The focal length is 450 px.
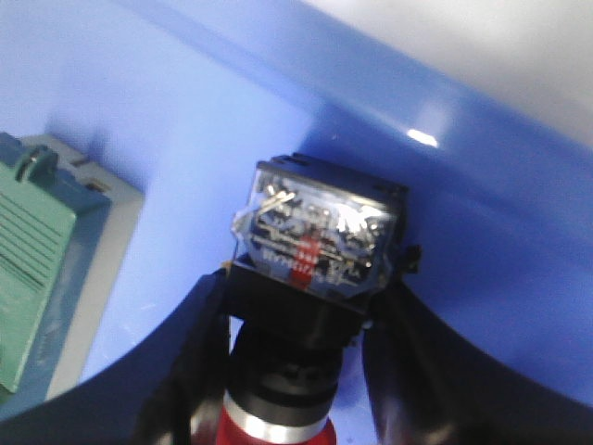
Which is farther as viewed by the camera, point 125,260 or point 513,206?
point 125,260

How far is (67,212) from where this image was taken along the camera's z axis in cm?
12.8

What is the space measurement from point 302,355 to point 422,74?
0.067 metres

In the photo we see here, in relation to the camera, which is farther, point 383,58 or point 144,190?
point 144,190

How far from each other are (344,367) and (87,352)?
0.102m

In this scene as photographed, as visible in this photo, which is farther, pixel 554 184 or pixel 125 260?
pixel 125 260

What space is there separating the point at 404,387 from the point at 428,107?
54mm

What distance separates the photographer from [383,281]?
10.2cm

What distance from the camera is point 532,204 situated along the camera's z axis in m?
0.087

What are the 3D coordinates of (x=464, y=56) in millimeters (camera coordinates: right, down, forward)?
(41, -36, 113)

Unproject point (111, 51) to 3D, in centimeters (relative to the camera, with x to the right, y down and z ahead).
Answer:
(-5.9, -4.8, 14.6)

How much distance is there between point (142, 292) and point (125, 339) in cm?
2.2

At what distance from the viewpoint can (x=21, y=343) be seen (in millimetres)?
142

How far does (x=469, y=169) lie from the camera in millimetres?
90

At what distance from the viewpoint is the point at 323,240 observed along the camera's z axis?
4.01 inches

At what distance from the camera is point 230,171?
0.139 metres

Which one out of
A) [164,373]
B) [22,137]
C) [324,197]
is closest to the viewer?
[164,373]

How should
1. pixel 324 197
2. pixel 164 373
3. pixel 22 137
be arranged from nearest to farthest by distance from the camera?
1. pixel 164 373
2. pixel 324 197
3. pixel 22 137

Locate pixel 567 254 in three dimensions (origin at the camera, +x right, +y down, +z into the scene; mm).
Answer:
(65, 13, 110)

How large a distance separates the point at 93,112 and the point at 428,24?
10.9cm

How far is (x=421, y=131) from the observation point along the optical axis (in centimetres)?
9.1

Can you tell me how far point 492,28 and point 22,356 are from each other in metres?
0.164

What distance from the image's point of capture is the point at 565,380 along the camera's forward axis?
0.387 ft
